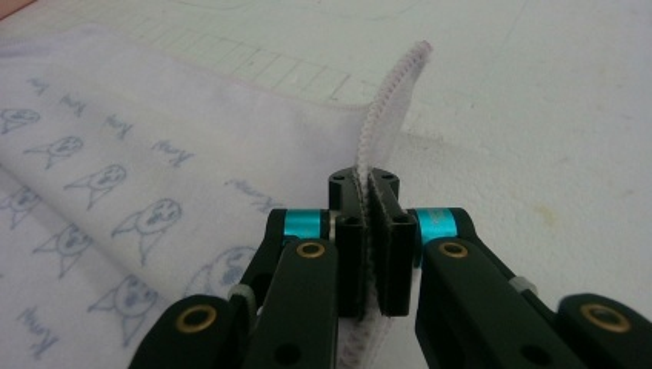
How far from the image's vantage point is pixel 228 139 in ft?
0.614

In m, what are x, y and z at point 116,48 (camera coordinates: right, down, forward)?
(-0.161, -0.104, 0.254)

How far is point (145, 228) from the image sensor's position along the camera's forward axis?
0.154 meters

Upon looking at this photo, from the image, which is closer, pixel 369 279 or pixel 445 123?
pixel 369 279

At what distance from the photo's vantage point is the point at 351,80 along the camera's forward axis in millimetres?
210

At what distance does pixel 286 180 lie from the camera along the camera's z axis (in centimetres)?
16.6

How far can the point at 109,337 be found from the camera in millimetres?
137

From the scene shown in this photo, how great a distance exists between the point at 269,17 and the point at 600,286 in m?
0.270

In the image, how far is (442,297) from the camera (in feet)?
0.205

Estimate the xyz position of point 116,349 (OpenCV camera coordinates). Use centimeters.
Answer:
(-8.4, 6.7, 13.4)

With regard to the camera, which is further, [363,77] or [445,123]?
[363,77]

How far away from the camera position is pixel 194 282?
0.130 m

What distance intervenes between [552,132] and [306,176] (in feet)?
0.409

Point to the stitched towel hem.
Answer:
(388, 99)

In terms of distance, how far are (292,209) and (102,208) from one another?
0.131 meters

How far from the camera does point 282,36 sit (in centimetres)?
25.1

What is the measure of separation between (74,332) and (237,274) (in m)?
0.079

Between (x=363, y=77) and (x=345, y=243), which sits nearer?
(x=345, y=243)
